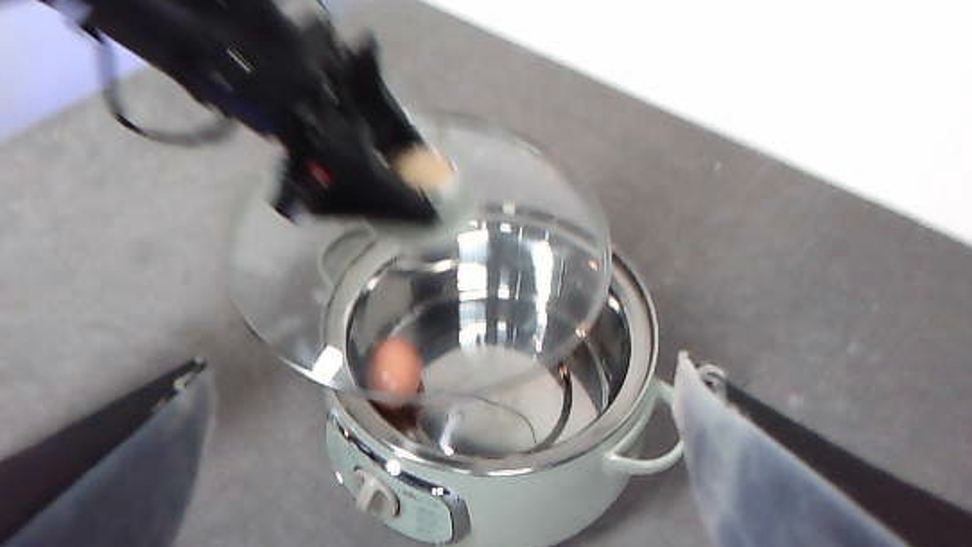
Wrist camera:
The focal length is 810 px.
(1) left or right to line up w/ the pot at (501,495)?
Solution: Right.
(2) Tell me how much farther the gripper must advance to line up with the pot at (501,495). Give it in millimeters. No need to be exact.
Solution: Approx. 292 millimeters.
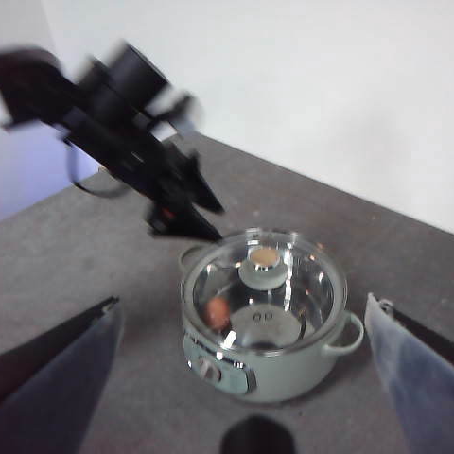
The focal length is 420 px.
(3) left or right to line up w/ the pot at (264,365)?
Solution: Right.
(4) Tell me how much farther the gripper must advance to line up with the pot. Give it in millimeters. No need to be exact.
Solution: Approx. 321 millimeters.
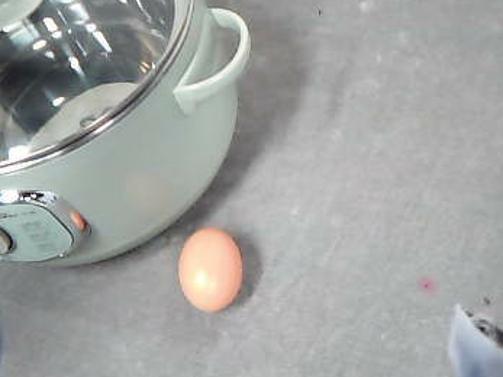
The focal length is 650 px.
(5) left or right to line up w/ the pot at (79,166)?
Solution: Left.
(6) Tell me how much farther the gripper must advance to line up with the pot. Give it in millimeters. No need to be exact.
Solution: Approx. 250 millimeters.
